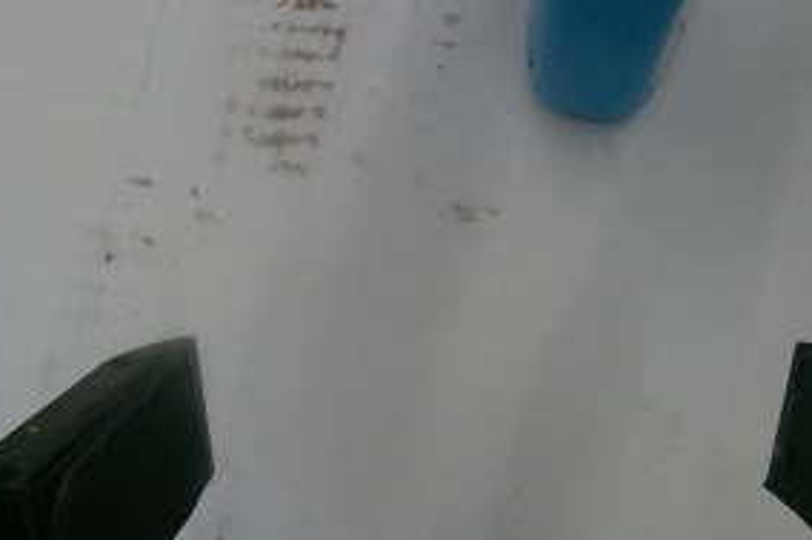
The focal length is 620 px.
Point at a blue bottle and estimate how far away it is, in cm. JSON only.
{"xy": [601, 41], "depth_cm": 17.5}
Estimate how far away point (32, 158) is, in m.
0.247
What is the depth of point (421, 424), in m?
0.215
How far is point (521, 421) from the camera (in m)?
0.211
